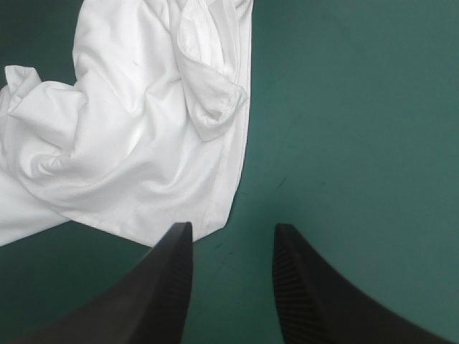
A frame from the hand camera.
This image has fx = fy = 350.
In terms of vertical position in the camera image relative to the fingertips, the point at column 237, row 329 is further down.
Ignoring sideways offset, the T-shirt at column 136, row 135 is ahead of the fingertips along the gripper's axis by 22.9 cm.
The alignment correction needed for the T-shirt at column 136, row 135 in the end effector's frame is 9.2 cm to the left and 3.2 cm down.
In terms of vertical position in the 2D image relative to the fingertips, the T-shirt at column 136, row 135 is further up.
